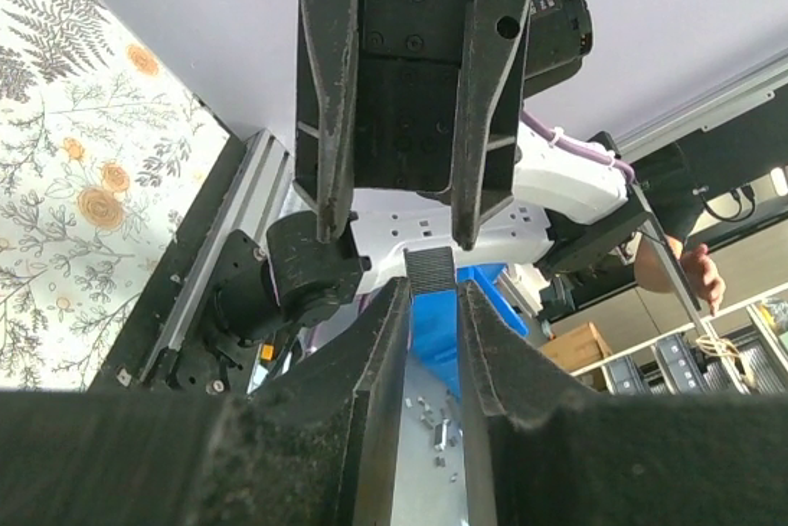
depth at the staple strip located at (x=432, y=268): 15.3 cm.
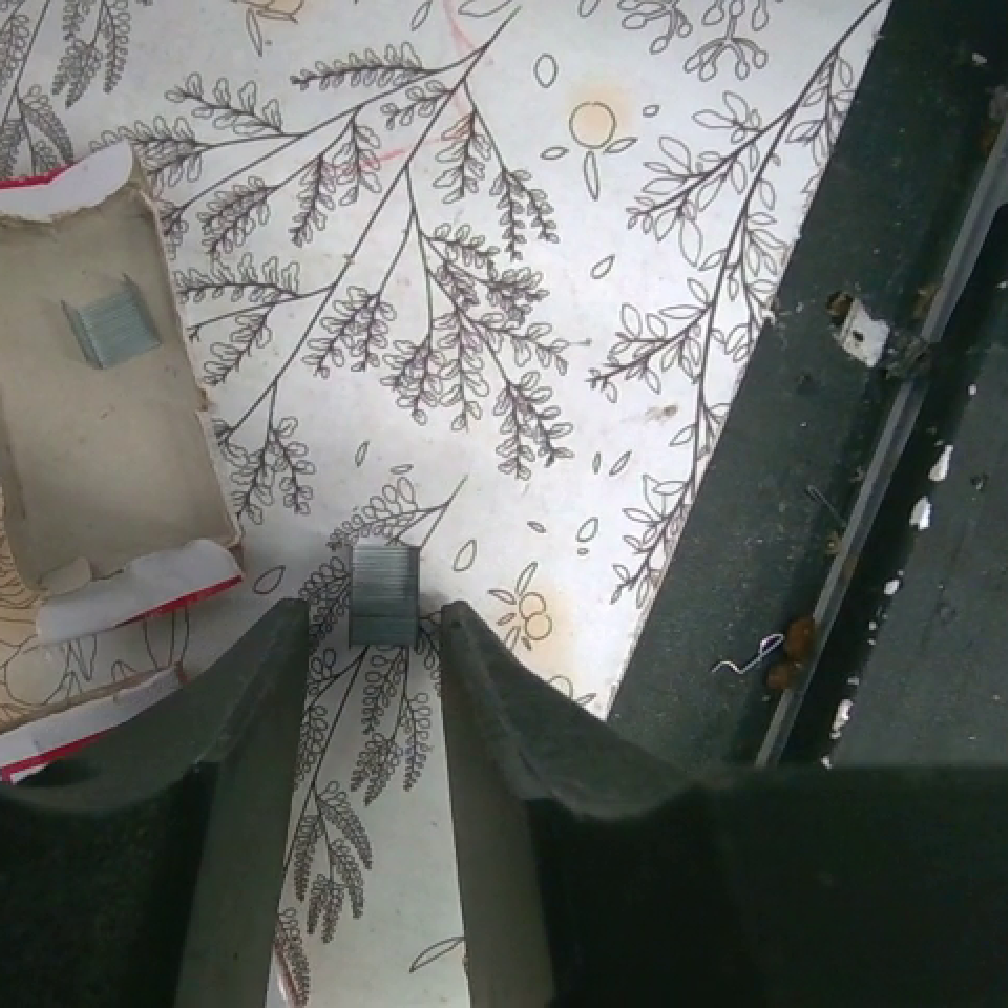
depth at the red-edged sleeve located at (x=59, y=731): 13.2 cm.
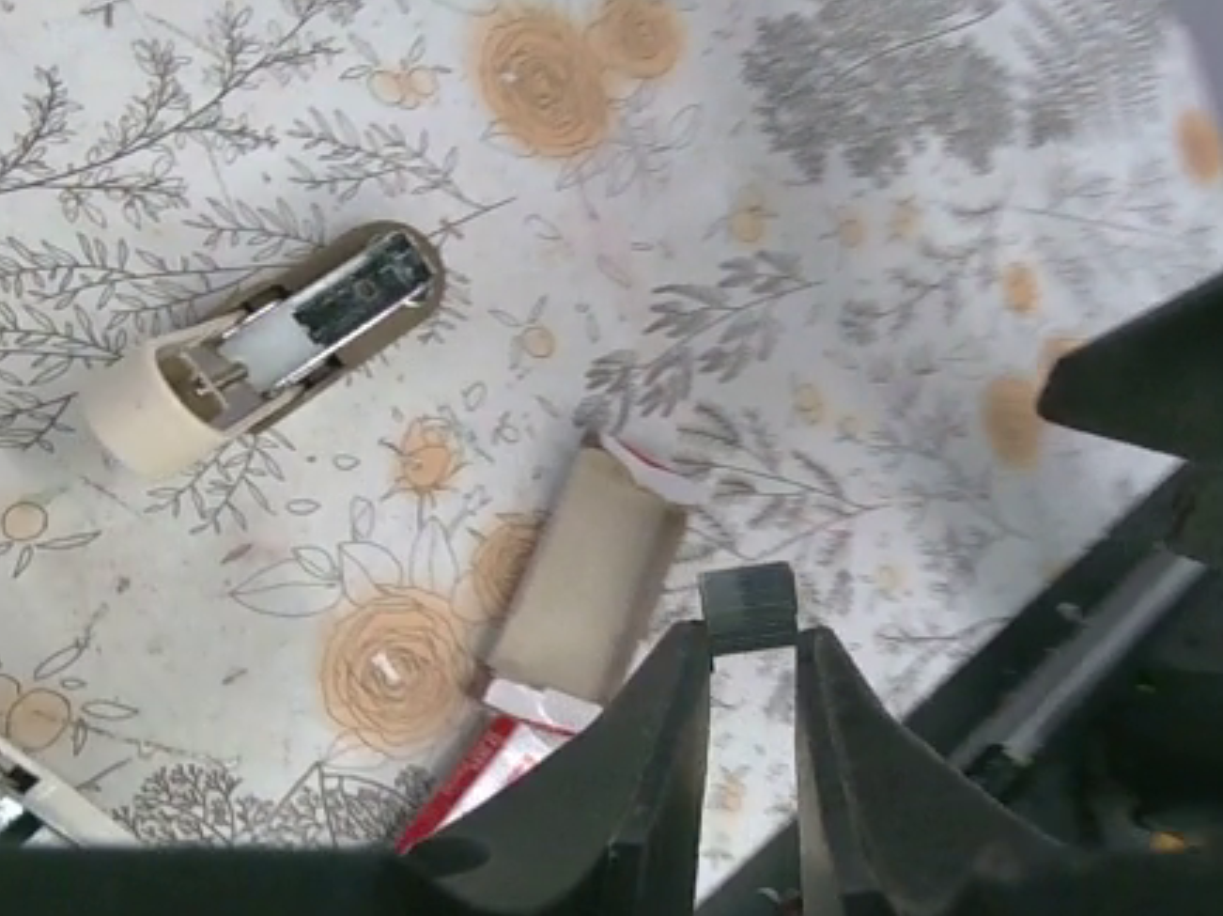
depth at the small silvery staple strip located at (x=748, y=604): 15.1 cm.
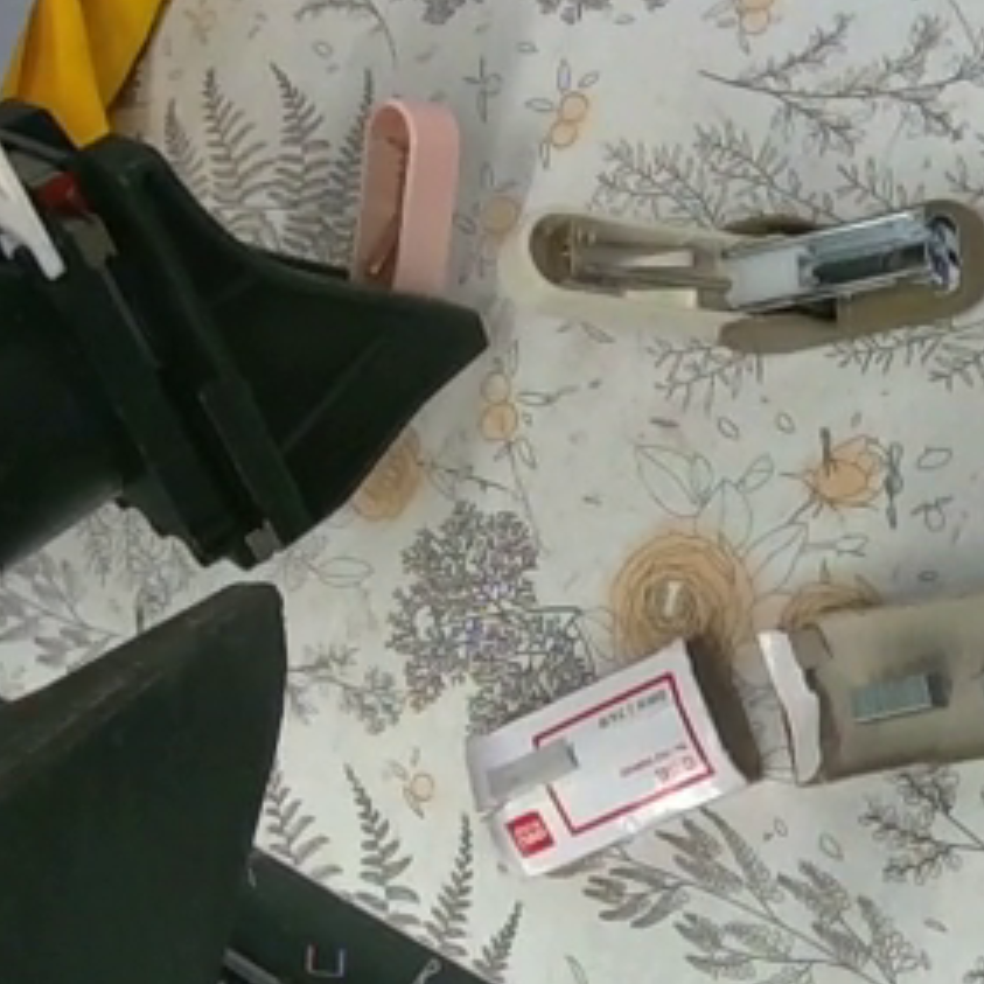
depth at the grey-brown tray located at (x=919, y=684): 30.2 cm.
